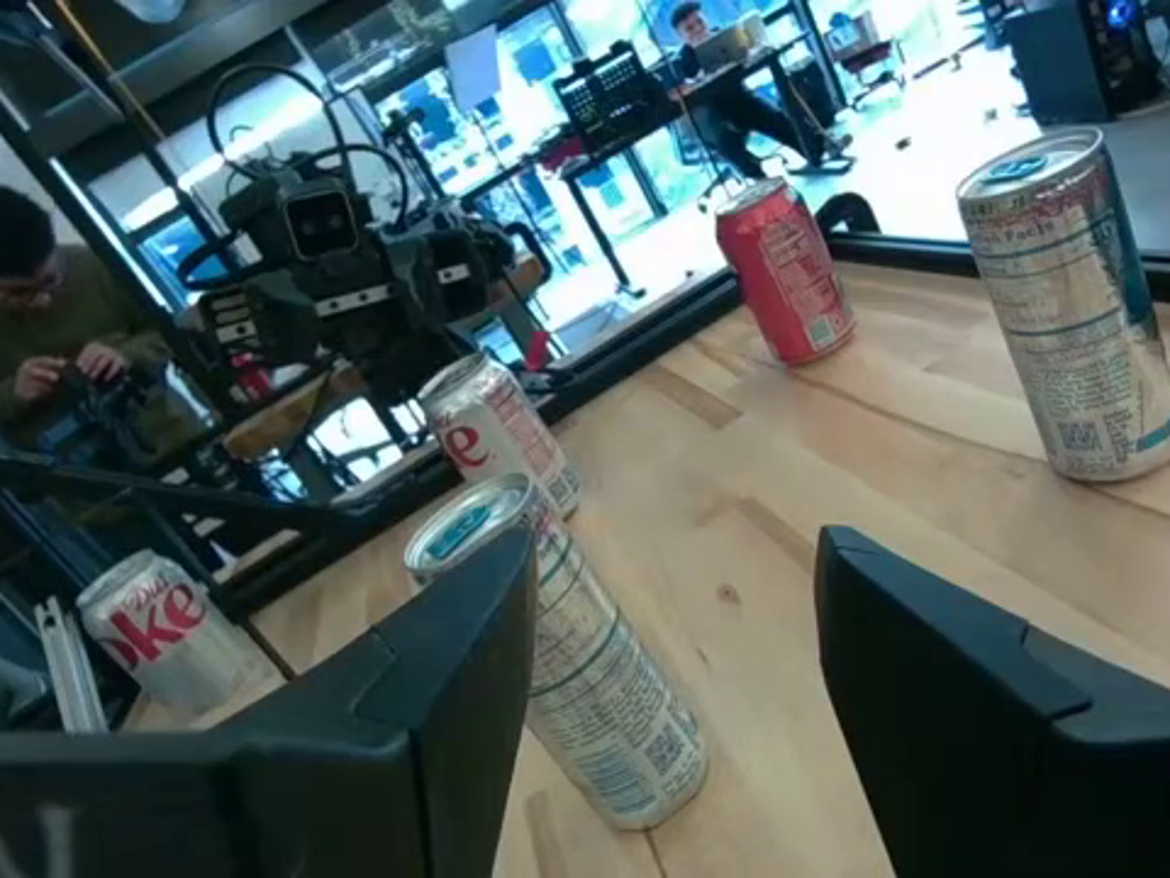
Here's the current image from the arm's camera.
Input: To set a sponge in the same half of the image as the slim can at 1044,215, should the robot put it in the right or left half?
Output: right
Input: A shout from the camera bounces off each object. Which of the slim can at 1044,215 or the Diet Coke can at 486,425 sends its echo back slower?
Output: the Diet Coke can
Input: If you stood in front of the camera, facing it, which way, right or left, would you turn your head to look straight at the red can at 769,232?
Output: left
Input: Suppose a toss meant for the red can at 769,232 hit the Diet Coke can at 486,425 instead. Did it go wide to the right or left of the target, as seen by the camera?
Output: left
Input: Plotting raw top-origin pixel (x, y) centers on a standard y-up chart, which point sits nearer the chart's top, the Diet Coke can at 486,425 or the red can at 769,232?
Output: the Diet Coke can
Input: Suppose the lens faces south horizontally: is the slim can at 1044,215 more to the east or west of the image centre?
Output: west
